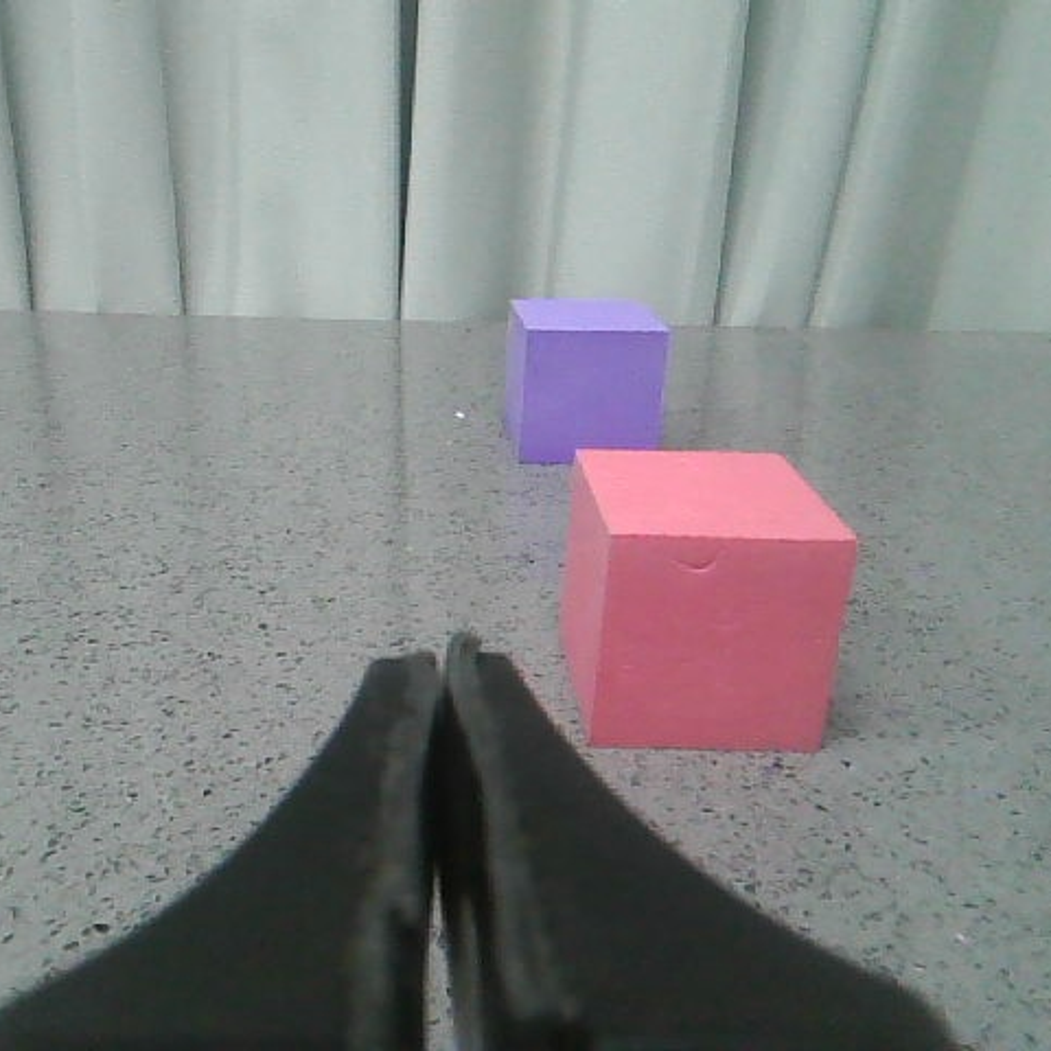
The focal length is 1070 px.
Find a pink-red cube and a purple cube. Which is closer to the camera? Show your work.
Pink-red cube: pixel (710, 563), depth ≈ 25.4 cm
Purple cube: pixel (590, 360), depth ≈ 44.8 cm
Depths: 25.4 < 44.8
Closer to the camera: pink-red cube
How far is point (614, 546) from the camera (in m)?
0.252
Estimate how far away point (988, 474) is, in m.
0.469
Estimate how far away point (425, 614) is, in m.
0.335
